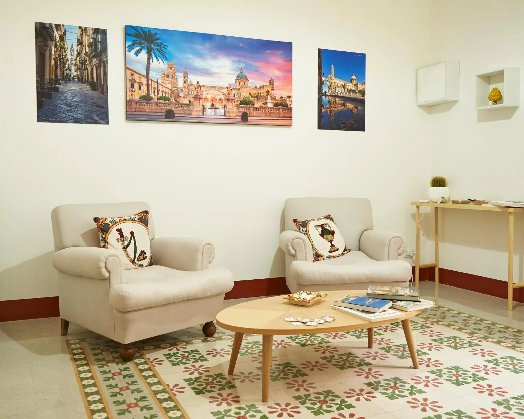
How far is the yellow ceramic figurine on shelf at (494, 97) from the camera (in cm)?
409.8
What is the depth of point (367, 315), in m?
2.39
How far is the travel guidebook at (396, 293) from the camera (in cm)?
263.5
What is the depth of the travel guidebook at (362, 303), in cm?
249.6
